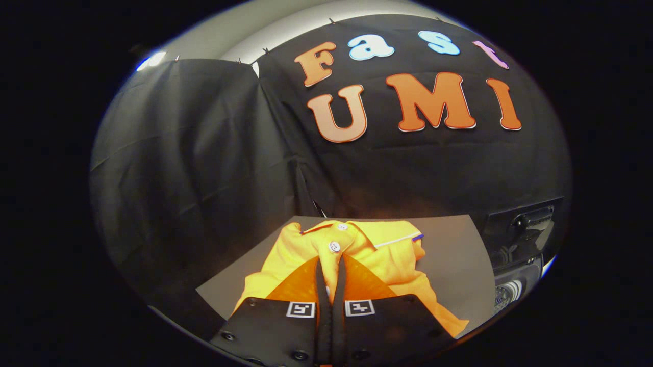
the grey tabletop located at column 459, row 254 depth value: 0.18 m
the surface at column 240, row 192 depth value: 0.70 m
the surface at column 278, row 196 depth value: 0.87 m
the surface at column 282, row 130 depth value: 0.90 m
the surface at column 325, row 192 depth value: 1.05 m
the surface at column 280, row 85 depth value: 0.82 m
